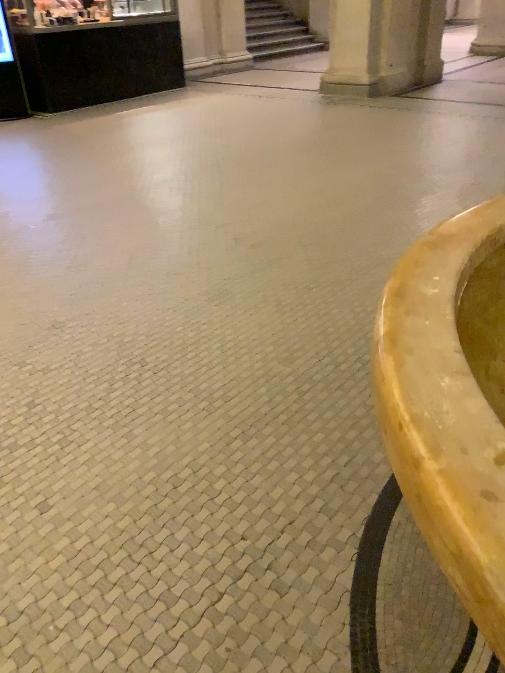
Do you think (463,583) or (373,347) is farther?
(373,347)

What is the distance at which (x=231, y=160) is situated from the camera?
16.1ft

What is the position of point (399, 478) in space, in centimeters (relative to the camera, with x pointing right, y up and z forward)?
(19, -19, 71)

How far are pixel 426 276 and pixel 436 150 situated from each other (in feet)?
14.2

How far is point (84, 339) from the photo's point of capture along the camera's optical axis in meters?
2.47

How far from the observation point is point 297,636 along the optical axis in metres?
1.30

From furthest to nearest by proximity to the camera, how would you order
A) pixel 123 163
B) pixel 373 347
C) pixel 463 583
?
pixel 123 163, pixel 373 347, pixel 463 583

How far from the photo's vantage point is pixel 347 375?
2.16 m

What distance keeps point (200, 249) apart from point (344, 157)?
2.20 metres

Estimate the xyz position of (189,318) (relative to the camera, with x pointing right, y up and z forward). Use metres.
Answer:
(-0.29, 0.05, 2.59)

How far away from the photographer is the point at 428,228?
11.3 ft

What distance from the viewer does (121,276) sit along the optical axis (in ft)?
9.89

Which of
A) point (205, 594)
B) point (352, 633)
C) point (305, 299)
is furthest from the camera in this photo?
point (305, 299)

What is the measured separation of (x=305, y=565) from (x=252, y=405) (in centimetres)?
68

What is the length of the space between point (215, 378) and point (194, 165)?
3101mm

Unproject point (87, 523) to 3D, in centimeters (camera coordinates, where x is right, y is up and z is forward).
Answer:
(-47, -56, 160)

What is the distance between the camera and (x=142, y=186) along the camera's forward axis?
4367 millimetres

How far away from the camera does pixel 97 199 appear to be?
414cm

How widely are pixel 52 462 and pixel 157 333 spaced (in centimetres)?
81

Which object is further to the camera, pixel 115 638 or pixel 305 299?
pixel 305 299

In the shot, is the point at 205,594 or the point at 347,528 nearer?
the point at 205,594

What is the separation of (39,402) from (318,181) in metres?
2.94

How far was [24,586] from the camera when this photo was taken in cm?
145
